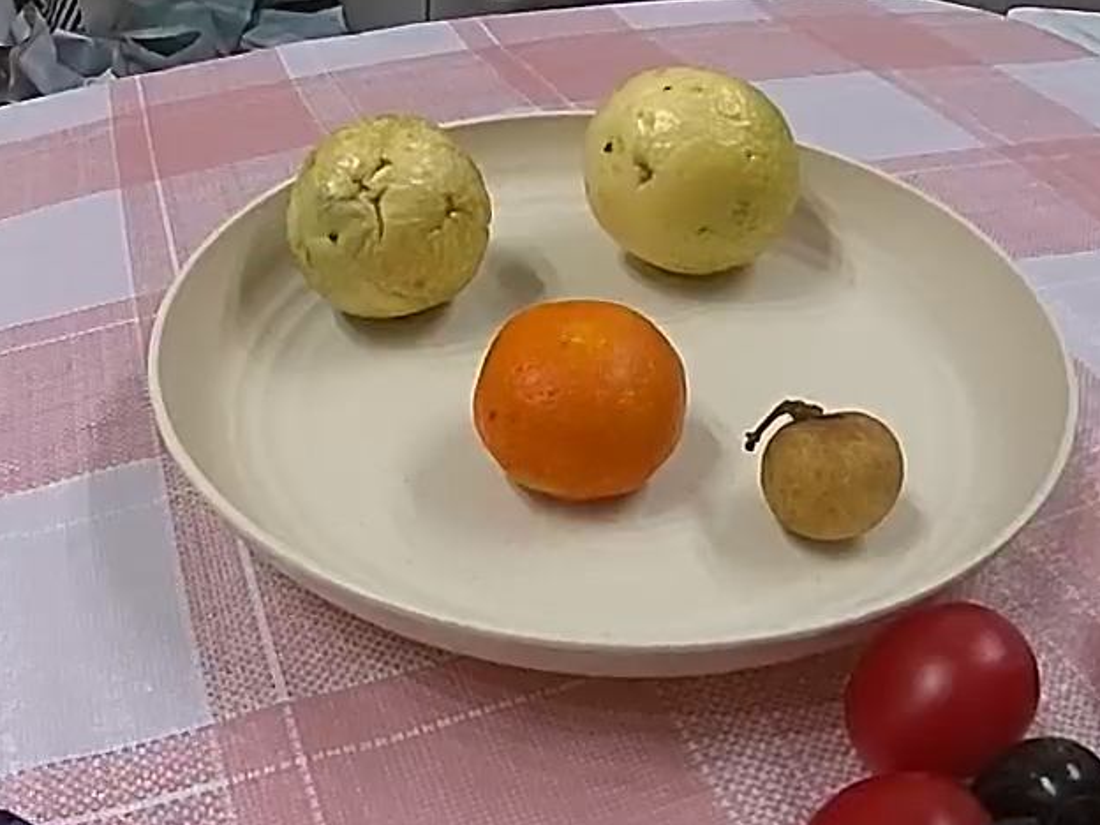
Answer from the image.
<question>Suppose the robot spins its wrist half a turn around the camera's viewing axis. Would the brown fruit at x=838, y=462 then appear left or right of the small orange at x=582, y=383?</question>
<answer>Left.</answer>
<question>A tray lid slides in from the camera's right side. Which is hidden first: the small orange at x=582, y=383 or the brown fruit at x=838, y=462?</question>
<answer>The brown fruit.</answer>
